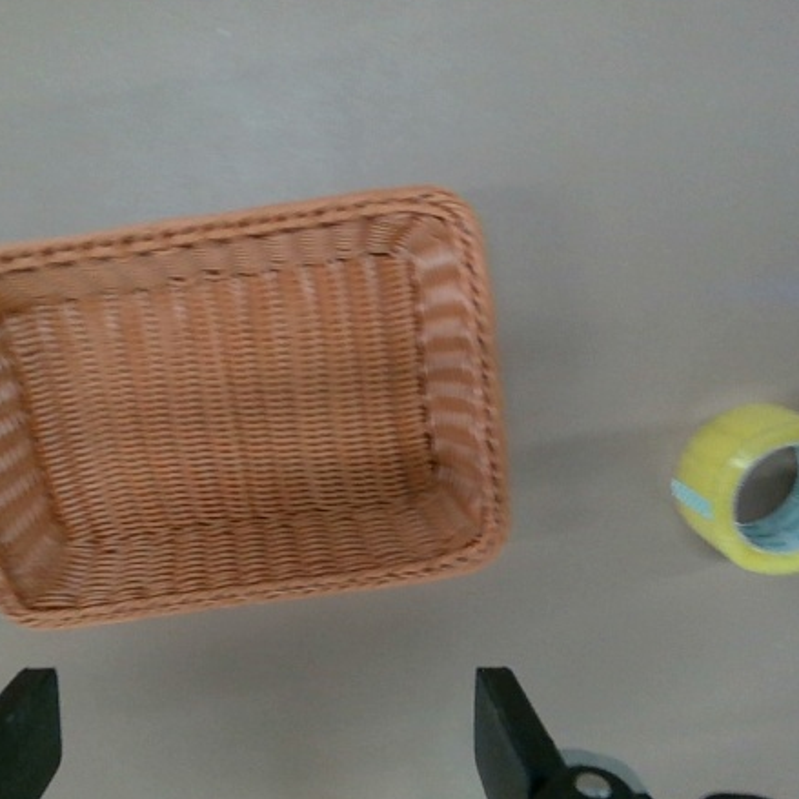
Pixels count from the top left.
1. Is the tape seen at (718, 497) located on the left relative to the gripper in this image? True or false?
false
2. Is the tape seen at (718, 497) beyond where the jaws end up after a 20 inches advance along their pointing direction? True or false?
false
